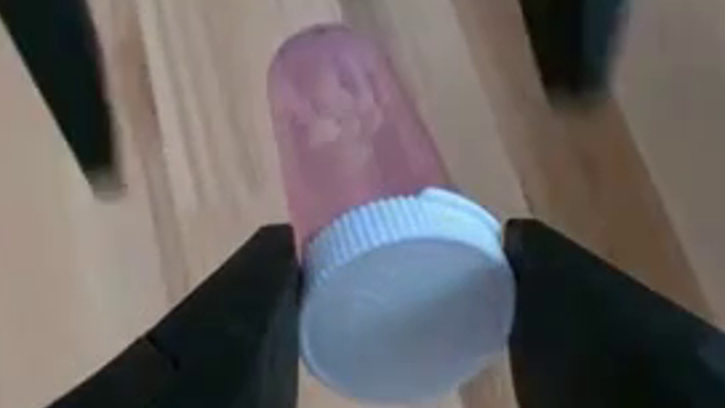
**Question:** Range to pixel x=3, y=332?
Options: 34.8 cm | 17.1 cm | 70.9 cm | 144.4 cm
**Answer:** 34.8 cm

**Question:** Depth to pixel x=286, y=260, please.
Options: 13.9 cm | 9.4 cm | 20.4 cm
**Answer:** 9.4 cm

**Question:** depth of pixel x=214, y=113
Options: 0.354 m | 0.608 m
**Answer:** 0.354 m

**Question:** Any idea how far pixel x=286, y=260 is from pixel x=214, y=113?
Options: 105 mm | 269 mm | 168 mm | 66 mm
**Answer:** 269 mm

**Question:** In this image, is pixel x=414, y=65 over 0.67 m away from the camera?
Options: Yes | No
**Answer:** No

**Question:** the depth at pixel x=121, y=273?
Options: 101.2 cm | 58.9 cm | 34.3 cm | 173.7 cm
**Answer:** 34.3 cm

